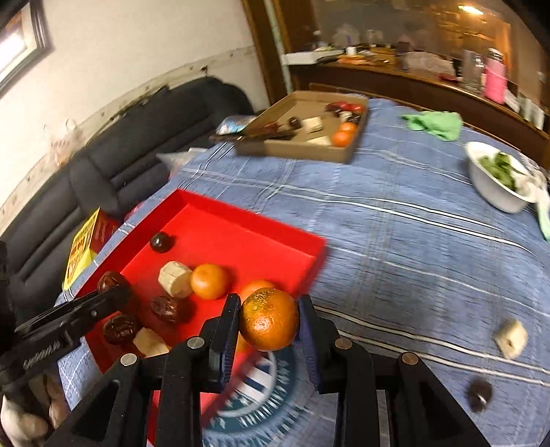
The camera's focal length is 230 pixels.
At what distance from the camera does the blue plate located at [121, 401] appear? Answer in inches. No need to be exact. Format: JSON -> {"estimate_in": null}
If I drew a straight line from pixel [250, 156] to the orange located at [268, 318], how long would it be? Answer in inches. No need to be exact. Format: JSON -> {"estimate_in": 13}
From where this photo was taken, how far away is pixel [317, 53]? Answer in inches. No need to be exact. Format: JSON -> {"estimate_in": 31}
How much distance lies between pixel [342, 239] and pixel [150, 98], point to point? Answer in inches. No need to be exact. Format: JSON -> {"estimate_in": 50}
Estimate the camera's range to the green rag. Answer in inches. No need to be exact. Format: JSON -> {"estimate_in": 15}
